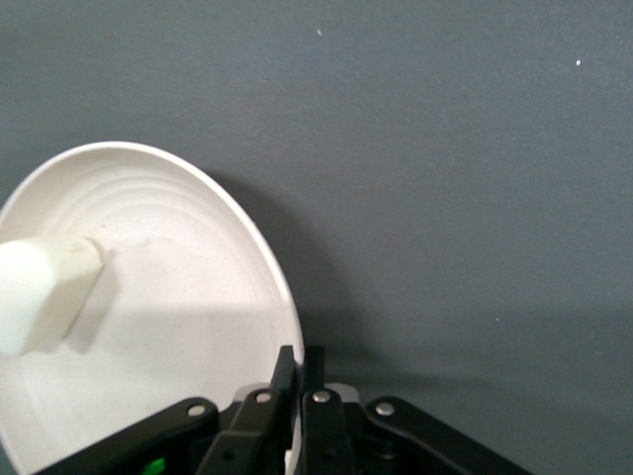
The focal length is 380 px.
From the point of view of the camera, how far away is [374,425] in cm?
10.5

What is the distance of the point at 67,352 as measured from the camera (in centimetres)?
20.8

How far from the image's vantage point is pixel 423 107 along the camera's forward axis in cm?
16.6

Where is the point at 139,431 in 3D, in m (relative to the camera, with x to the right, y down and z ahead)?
(-0.049, 0.052, 0.103)

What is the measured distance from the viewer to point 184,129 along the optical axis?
0.19 metres

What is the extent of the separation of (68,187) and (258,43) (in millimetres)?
114

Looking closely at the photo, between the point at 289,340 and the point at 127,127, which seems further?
the point at 127,127

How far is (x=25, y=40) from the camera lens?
21.0 cm

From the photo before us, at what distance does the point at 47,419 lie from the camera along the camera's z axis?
20.7 centimetres

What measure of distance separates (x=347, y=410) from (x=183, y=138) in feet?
0.49

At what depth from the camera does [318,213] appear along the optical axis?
0.593 feet

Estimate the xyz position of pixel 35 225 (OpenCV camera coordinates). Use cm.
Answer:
(-14.1, -0.7, 18.8)

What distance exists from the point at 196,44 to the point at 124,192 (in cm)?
8.1

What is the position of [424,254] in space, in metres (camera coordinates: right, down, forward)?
(0.047, 0.007, 0.171)

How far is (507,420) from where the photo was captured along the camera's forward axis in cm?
16.9

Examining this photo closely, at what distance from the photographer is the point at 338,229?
7.05 inches

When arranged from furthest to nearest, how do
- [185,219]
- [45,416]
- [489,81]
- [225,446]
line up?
1. [45,416]
2. [185,219]
3. [489,81]
4. [225,446]

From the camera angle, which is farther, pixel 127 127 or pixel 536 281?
pixel 127 127

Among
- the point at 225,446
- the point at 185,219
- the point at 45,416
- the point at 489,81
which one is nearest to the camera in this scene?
the point at 225,446

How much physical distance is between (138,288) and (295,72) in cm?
13.4

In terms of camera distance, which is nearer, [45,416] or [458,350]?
[458,350]

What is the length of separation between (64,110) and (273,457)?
208 mm

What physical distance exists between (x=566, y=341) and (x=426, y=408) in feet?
0.22
